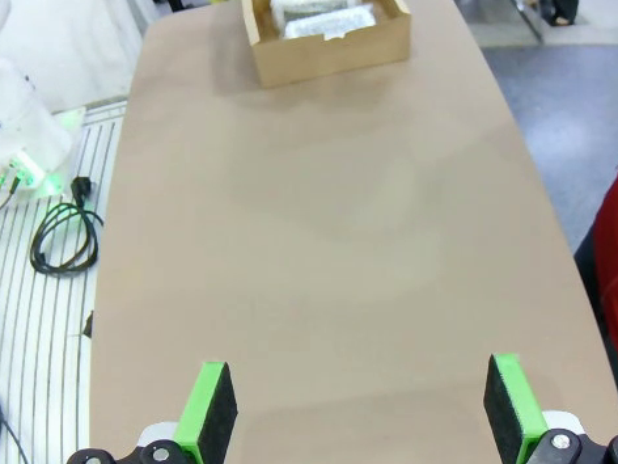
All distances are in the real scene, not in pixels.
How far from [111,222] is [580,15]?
8.526 ft

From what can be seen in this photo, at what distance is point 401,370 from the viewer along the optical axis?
1.566 feet

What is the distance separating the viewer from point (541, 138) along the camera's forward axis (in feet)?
5.688

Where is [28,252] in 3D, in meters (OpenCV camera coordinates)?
(-0.535, 0.037, 0.797)

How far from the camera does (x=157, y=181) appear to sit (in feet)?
2.157

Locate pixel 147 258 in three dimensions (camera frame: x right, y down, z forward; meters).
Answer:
(-0.209, 0.034, 0.593)

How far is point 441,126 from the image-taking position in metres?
0.639

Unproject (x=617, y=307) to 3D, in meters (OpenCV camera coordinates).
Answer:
(0.440, 0.109, 0.579)

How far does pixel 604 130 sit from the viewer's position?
1.724 m

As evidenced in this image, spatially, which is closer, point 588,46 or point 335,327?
point 335,327

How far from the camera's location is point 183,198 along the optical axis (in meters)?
0.635

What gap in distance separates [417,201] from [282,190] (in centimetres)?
17.3

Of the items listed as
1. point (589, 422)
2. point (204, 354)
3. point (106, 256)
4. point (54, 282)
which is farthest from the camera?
point (54, 282)

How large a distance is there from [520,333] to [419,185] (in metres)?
0.225

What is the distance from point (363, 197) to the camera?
23.44 inches

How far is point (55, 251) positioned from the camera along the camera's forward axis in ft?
2.590

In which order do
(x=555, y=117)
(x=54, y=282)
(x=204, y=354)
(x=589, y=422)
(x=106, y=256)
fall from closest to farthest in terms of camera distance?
(x=589, y=422)
(x=204, y=354)
(x=106, y=256)
(x=54, y=282)
(x=555, y=117)

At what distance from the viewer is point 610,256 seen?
0.589 m

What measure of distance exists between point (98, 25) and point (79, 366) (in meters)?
1.575

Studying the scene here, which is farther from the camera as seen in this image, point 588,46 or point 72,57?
point 588,46

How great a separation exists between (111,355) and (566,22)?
8.331 ft

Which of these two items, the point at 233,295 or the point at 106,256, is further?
the point at 106,256

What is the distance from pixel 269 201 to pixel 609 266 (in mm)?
495
